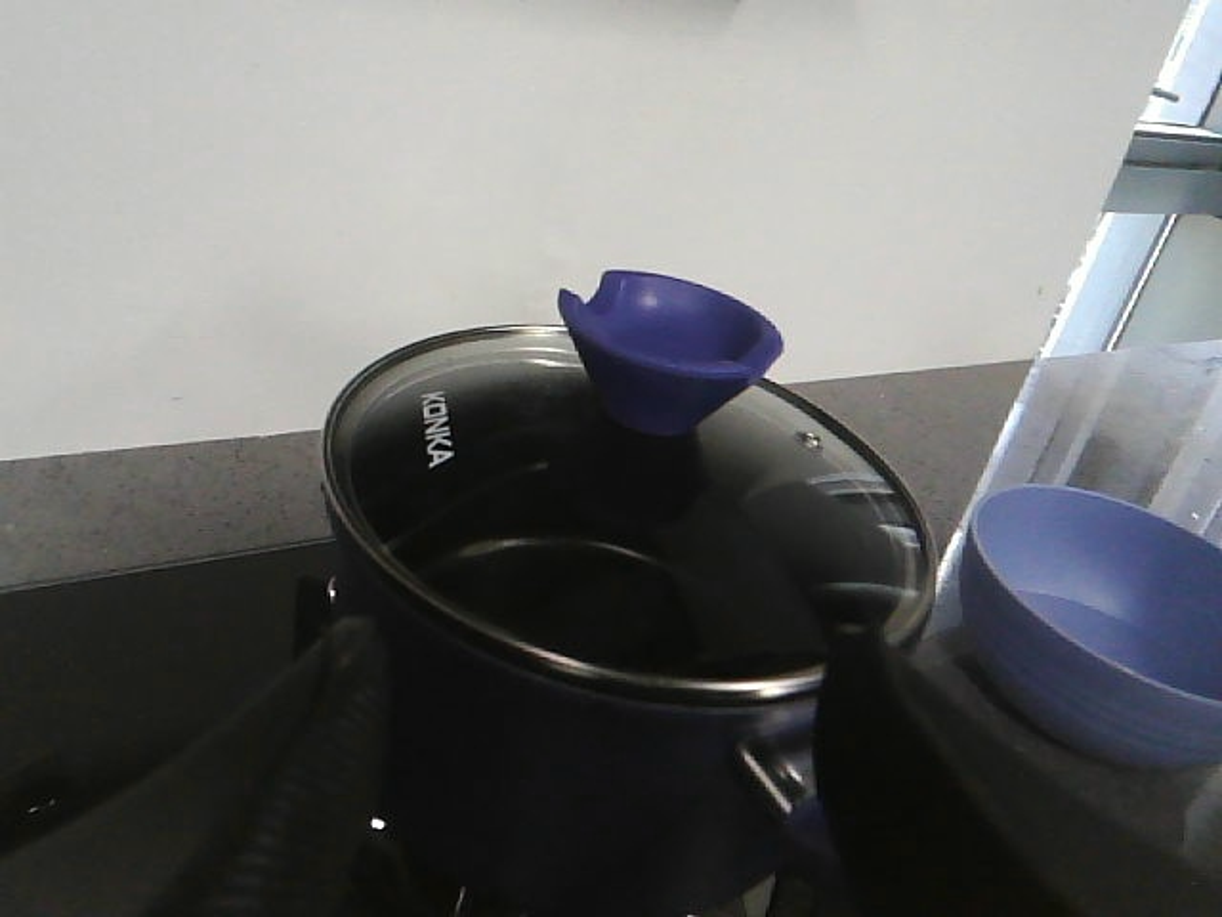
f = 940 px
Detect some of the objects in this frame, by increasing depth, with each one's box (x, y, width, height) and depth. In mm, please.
dark blue pot: [338, 533, 477, 384], 210 mm
blue bowl: [559, 271, 224, 165], 254 mm
black stove: [0, 543, 848, 374], 347 mm
blue bowl: [960, 485, 262, 281], 474 mm

